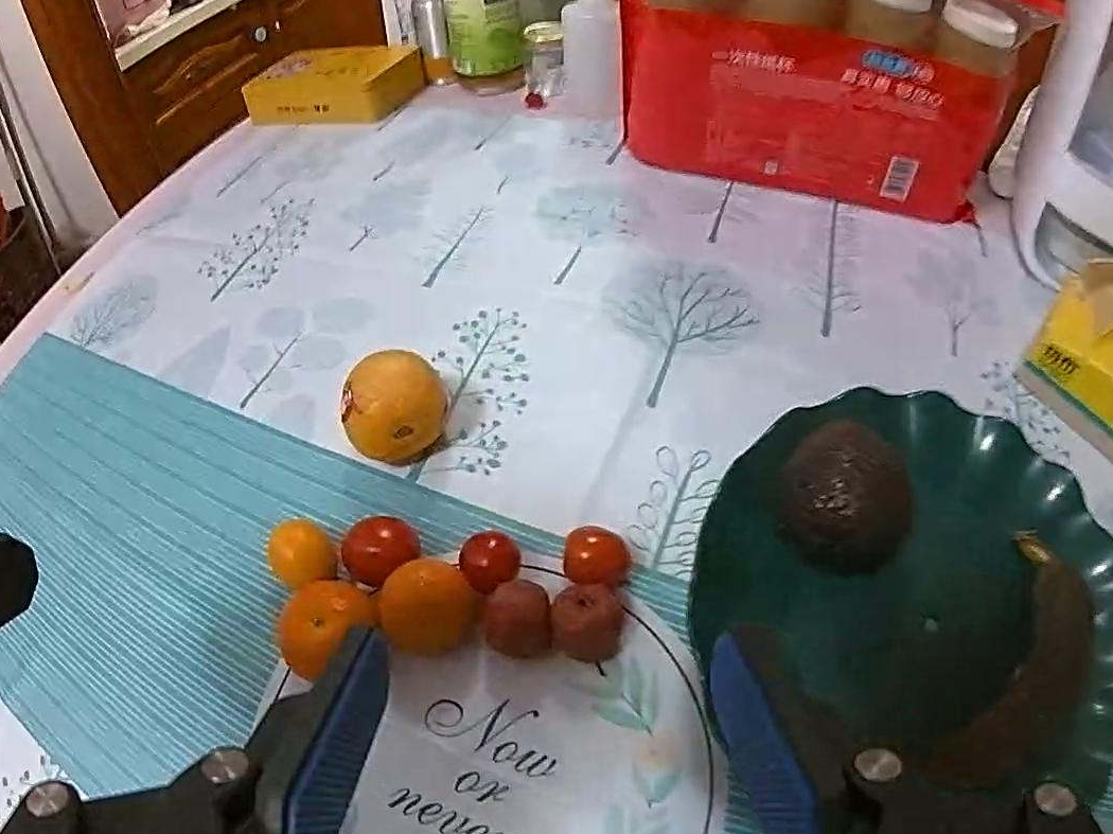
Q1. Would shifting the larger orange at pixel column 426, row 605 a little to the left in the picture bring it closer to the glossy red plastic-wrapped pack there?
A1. no

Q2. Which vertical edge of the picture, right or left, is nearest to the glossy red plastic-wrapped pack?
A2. right

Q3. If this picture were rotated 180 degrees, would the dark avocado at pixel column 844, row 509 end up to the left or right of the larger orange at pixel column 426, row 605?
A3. left

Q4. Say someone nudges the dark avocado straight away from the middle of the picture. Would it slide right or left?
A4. right

